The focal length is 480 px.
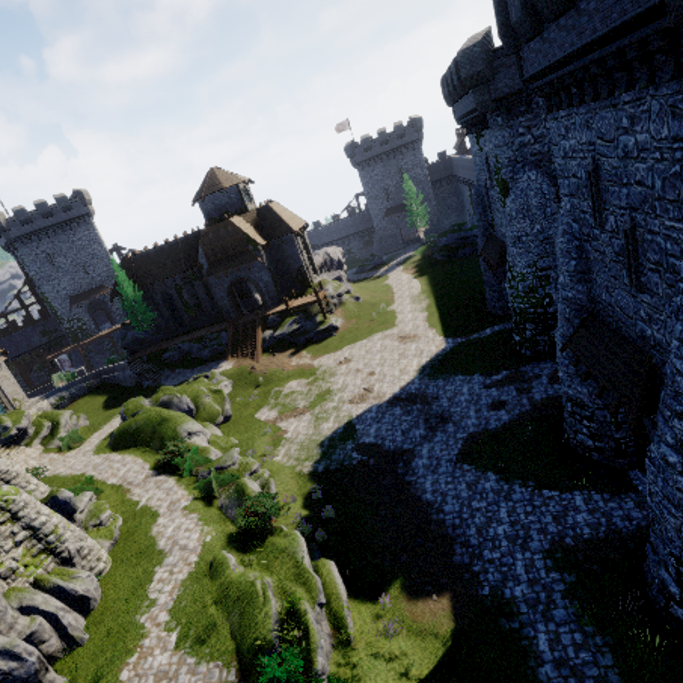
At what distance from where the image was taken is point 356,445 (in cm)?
2622

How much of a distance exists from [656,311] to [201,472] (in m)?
20.6

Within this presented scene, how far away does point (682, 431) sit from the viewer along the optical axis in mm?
11380

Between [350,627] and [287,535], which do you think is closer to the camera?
[350,627]

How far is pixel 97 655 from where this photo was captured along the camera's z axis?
48.6ft

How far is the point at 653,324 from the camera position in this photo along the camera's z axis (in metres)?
13.3

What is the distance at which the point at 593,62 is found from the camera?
40.6ft

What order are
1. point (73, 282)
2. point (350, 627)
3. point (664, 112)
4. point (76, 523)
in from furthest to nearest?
point (73, 282), point (76, 523), point (350, 627), point (664, 112)

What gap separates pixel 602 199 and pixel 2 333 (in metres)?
68.9

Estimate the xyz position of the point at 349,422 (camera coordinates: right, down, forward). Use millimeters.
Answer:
(408, 5055, 28968)

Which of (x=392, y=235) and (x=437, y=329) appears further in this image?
(x=392, y=235)

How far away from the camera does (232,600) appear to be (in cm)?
1505

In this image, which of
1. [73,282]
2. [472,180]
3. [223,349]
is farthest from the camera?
[73,282]

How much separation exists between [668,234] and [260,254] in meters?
39.0

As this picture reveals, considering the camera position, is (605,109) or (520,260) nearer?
(605,109)

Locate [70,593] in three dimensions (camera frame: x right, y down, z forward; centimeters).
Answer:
(-996, 924, 1650)

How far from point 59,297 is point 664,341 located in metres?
67.5

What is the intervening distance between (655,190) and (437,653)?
13.7 m

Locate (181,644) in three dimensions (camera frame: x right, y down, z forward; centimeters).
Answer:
(-510, 965, 1426)

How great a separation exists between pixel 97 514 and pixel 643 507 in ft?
74.2

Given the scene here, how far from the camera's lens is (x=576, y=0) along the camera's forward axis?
40.2 feet

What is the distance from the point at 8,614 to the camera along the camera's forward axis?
14295 mm

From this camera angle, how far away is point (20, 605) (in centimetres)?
1512
